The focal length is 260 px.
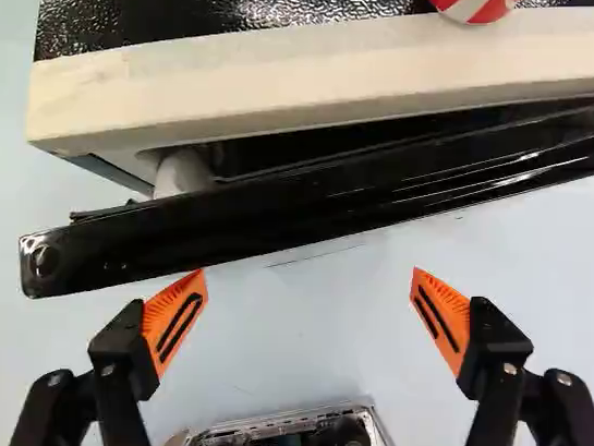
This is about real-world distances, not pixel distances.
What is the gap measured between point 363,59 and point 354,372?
92.5 cm

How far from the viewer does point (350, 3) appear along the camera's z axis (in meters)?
0.155

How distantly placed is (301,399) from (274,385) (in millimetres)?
97

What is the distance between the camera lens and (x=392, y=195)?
0.489ft

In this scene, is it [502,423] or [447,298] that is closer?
[502,423]

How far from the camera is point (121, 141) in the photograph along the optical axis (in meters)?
0.160

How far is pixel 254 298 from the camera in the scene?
890 mm

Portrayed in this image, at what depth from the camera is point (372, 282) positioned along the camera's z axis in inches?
35.28

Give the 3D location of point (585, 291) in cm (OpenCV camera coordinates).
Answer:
(105.2, 25.1, 89.4)

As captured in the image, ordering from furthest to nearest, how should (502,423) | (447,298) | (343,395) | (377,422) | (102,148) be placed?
(343,395), (377,422), (102,148), (447,298), (502,423)

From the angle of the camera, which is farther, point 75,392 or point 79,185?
point 79,185

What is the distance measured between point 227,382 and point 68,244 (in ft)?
2.864

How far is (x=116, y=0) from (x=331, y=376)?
96.5cm

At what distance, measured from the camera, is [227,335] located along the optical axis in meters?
0.872

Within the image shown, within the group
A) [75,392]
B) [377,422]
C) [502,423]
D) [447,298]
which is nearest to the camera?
[502,423]

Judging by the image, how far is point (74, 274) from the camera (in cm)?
14.3

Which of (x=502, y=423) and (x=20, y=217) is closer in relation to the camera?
(x=502, y=423)

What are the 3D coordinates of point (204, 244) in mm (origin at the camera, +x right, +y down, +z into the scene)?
(-52, 12, 150)

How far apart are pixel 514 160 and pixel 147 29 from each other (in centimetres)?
23.4

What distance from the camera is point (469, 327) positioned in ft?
0.393

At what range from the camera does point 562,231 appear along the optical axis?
3.053 ft

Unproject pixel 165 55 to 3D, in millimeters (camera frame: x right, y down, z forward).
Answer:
(-76, -97, 151)

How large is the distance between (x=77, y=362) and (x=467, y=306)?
1153 mm
